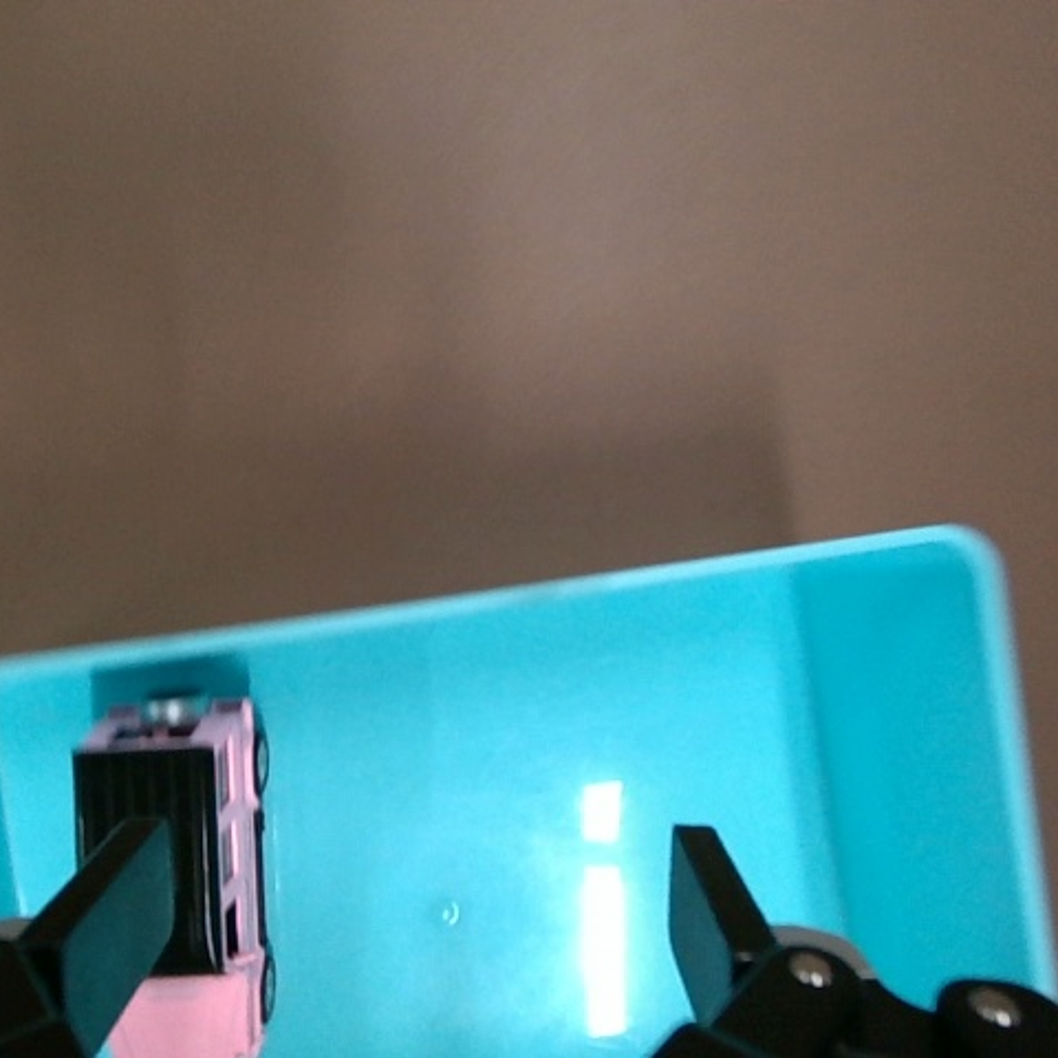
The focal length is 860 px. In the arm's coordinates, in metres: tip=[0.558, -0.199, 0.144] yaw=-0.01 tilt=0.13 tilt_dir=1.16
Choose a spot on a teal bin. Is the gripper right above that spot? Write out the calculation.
Teal bin: pixel (490, 754)
Going straight down, the gripper lands at: (430, 696)
Offset right in the image ≈ 0.021 m
Offset up in the image ≈ -0.023 m
Image right, in the arm's axes = (cos(yaw), sin(yaw)) = (cos(-0.01), sin(-0.01)) = (1.000, -0.010)
Image up, in the arm's axes = (-sin(yaw), cos(yaw)) = (0.010, 1.000)
Move = offset right × image right + offset up × image up = 0.021 × (1.000, -0.010) + (-0.023) × (0.010, 1.000) = (0.021, -0.023) m
New position = tip + move = (0.558, -0.199) + (0.021, -0.023) = (0.579, -0.222) m
Length of the move = √(0.021² + (-0.023)²) = 0.031 m
Lined up (within 0.02 m)? 0.031 ≥ 0.02, so no
